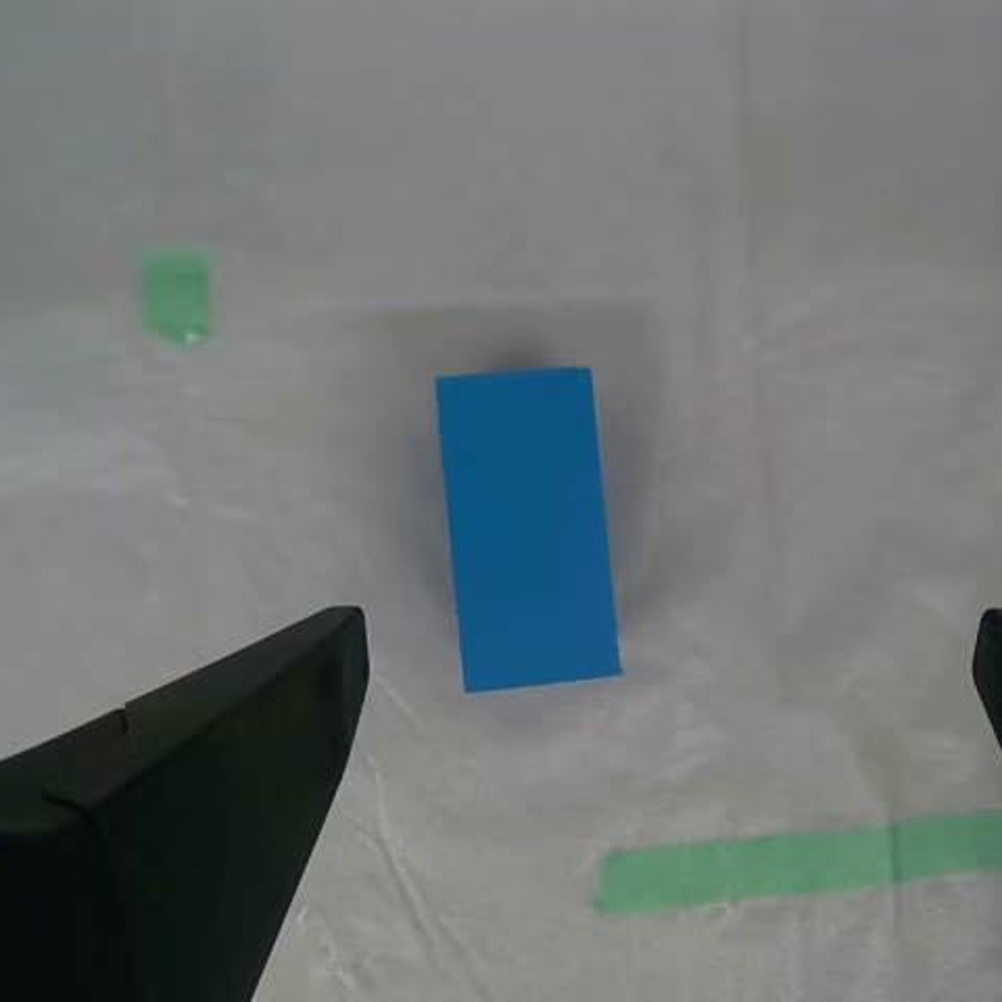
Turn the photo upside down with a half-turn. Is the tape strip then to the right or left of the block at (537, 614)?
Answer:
Left.
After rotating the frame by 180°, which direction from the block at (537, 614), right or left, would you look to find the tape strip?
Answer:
Left.
